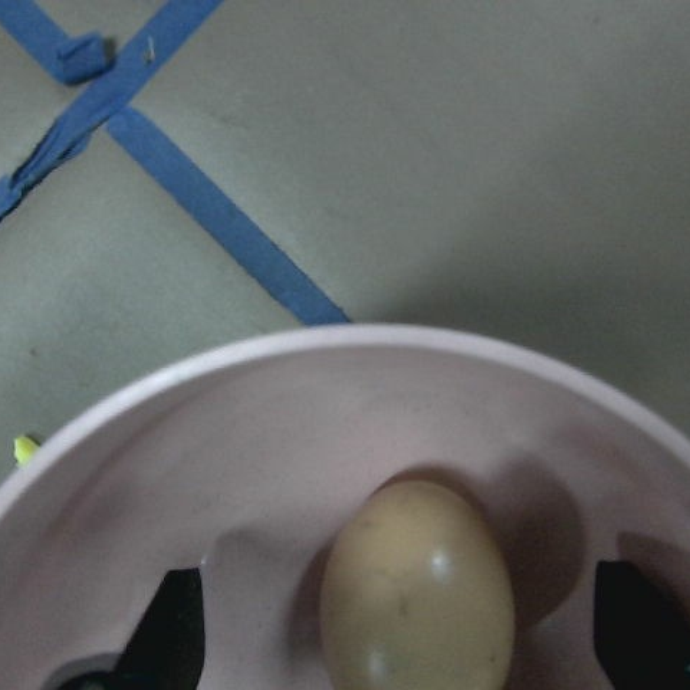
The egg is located 27 mm from the end effector's fingertips.
